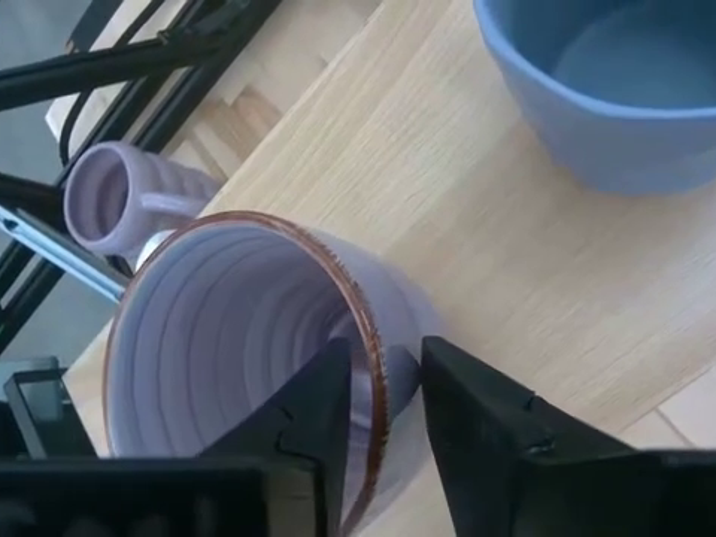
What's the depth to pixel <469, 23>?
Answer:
About 206 millimetres from the camera.
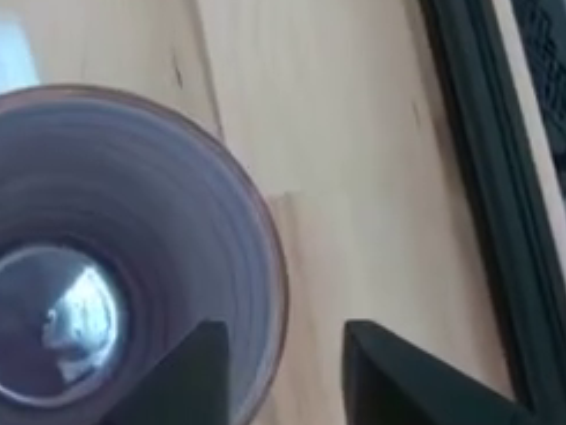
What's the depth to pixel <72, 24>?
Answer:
About 261 millimetres from the camera.
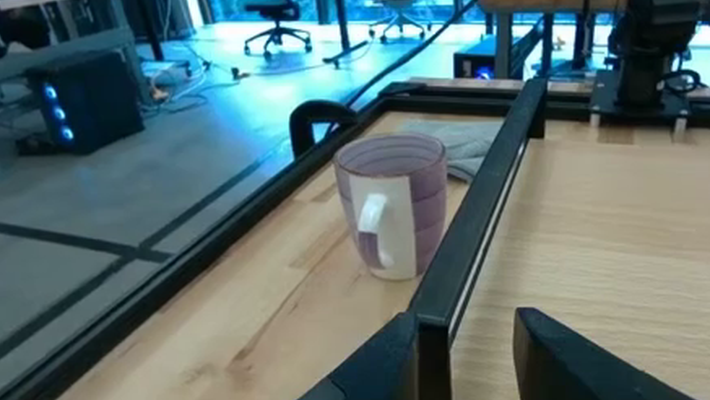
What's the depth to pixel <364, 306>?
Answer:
About 414 millimetres from the camera.
